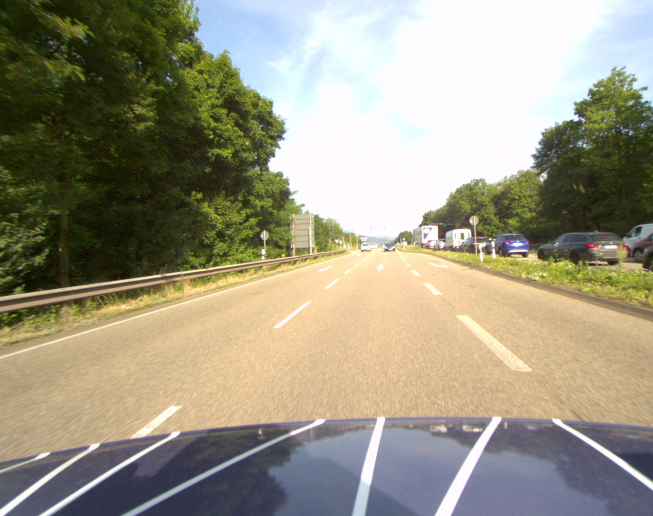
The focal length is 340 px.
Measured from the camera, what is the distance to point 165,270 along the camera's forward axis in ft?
54.1

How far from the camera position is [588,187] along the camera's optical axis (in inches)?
1250

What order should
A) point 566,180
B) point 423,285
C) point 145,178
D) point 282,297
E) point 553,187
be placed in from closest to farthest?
point 282,297 < point 423,285 < point 145,178 < point 566,180 < point 553,187

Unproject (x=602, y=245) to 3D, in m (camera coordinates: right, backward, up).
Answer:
(10.82, -11.78, 0.48)

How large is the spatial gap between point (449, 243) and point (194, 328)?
32.8 meters

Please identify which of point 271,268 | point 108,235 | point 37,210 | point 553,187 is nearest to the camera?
point 37,210

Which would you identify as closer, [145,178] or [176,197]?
[176,197]

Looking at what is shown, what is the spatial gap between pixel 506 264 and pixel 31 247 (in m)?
16.8

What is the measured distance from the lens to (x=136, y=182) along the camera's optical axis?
673 inches

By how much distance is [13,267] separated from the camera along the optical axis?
925cm

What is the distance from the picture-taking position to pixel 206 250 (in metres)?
21.0

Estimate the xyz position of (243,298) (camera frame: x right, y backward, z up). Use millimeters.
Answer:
(-2539, -11650, -1294)

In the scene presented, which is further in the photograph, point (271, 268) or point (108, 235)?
point (271, 268)

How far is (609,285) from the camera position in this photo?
7.86 m

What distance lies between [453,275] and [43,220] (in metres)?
14.2

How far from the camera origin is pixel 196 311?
988 cm

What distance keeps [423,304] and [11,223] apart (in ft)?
32.2

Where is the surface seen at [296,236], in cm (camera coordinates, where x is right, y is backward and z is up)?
(-258, -3486, 216)

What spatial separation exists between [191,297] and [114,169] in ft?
24.0

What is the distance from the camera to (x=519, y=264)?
46.7 feet

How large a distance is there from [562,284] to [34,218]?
14195 millimetres

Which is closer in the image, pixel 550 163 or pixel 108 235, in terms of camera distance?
pixel 108 235

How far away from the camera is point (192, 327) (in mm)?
7903
